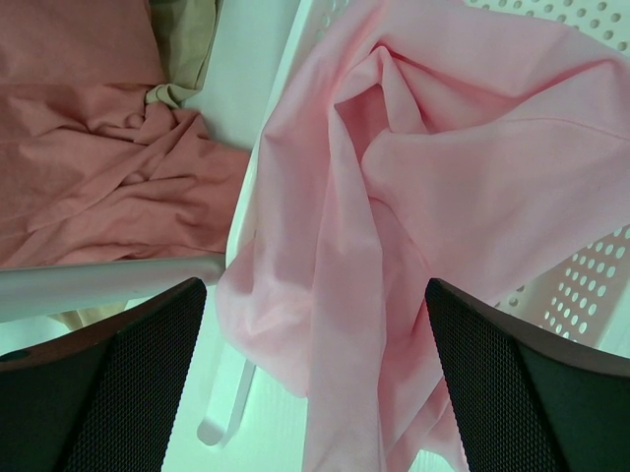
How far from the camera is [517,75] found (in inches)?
9.35

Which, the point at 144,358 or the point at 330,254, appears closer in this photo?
the point at 144,358

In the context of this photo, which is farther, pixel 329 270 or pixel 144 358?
pixel 329 270

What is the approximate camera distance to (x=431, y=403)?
0.219 metres

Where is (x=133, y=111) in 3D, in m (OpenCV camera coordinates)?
(-0.192, -0.130, 0.394)

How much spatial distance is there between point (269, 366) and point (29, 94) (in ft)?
1.084

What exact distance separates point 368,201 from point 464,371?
159 millimetres

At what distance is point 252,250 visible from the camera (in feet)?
0.878

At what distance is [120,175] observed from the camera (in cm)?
39.2

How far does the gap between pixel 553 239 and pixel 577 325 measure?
0.055 meters

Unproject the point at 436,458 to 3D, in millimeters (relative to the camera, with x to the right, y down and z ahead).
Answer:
(95, 181, 310)

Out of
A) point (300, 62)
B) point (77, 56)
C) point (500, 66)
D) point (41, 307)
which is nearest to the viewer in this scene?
point (41, 307)

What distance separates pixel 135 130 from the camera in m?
0.400

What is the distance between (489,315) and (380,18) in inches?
8.65

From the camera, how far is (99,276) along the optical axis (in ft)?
0.655

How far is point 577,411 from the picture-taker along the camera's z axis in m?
0.063

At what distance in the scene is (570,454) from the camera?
6.8 cm

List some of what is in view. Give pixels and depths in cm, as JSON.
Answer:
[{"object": "basket", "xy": [591, 285], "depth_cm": 22.5}, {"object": "pink shirt", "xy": [394, 177], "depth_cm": 25.7}]
